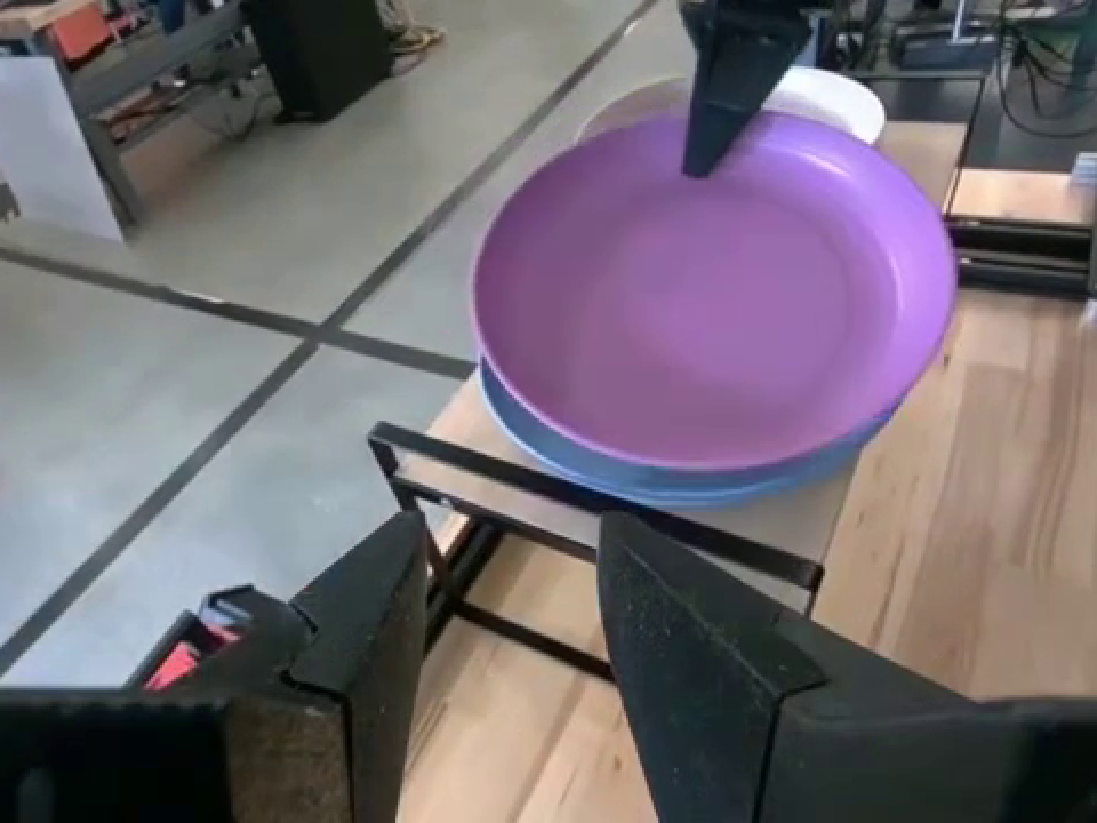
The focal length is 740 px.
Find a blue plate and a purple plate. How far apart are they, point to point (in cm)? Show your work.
Blue plate: at (645, 483), depth ≈ 29.6 cm
Purple plate: at (711, 312), depth ≈ 33.8 cm
Offset across the image ≈ 8.5 cm
Depth offset = 33.8 - 29.6 = 4.2 cm
Straight-line distance = sqrt(offset across the image^2 + depth offset^2) = sqrt(8.5^2 + 4.2^2) = 9.5 cm
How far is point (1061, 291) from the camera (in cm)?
55.2
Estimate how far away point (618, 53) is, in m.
3.420
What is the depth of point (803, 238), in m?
0.339
